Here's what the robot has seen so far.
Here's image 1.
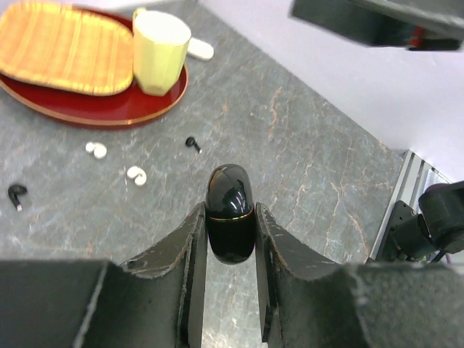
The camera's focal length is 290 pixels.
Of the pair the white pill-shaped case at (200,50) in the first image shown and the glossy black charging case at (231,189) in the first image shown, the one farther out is the white pill-shaped case.
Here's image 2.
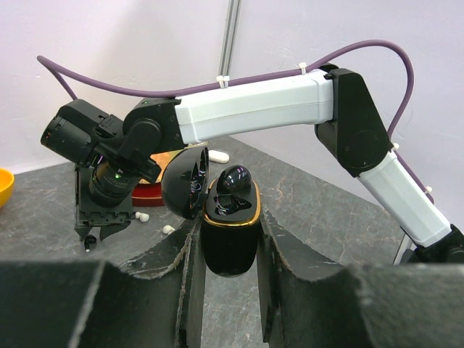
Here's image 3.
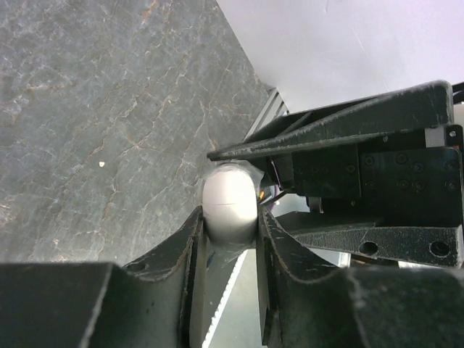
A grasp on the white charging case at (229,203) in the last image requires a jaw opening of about 24 mm.
